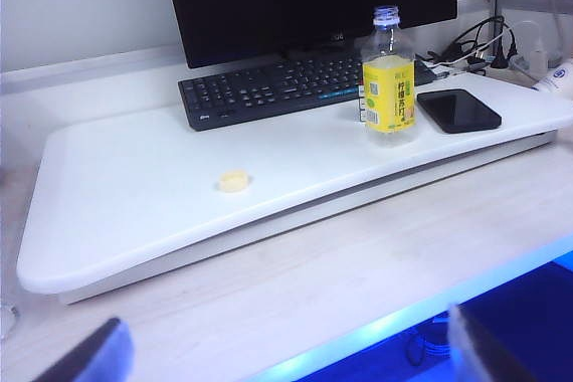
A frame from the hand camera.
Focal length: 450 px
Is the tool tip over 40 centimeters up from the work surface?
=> no
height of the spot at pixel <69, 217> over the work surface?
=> Relative to the work surface, the height of the spot at pixel <69, 217> is 0.0 centimeters.
